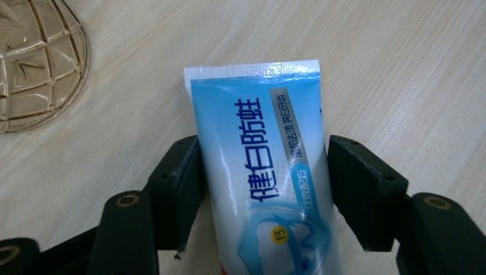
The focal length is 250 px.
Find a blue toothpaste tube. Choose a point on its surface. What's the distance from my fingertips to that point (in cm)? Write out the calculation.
Where the fingertips would meet: at (264, 154), depth ≈ 11.4 cm
Blue toothpaste tube: at (257, 100), depth ≈ 10.2 cm
Forward = object depth - fingertip depth = 10.2 - 11.4 = -1.2 cm
Right of the fingertips ≈ -0.4 cm
Down from the fingertips ≈ -2.3 cm
Total distance = √(forward² + right² + down²) = √((-1.2)² + (-0.4)² + (-2.3)²) = 2.6 cm
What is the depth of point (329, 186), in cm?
8.3
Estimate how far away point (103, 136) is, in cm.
11.2
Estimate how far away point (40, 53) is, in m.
0.089
